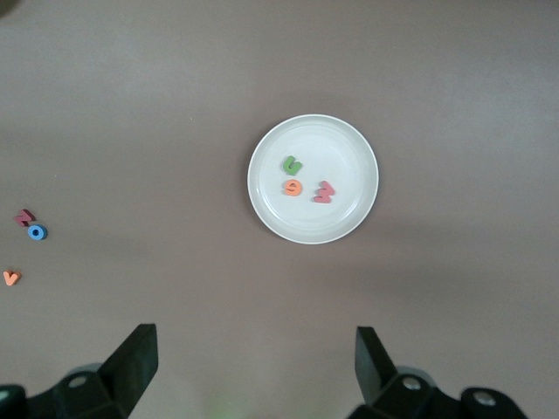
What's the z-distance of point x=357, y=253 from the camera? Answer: Depth: 56 cm.
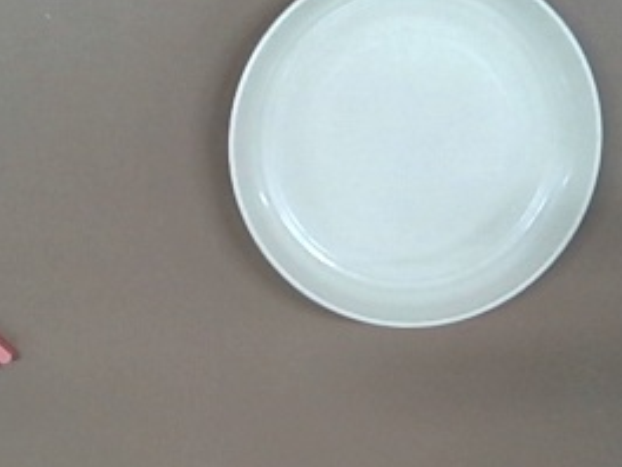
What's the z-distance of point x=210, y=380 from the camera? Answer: Depth: 54 cm.
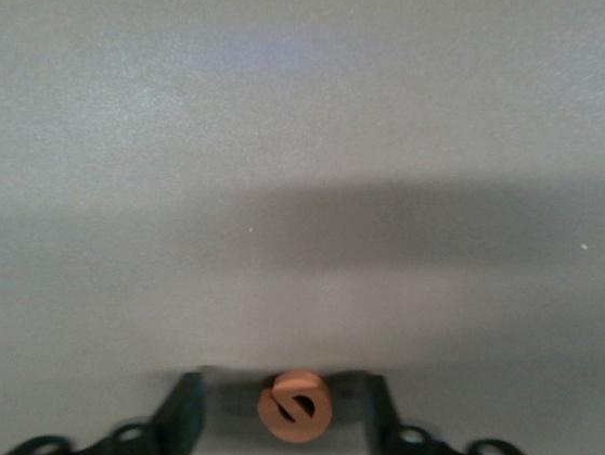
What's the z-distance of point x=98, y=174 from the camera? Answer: Depth: 15 cm.
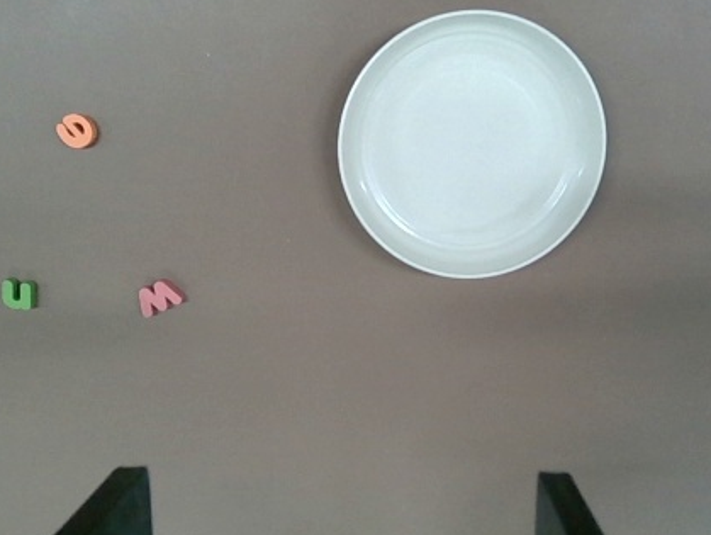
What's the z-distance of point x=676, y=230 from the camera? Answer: Depth: 51 cm.
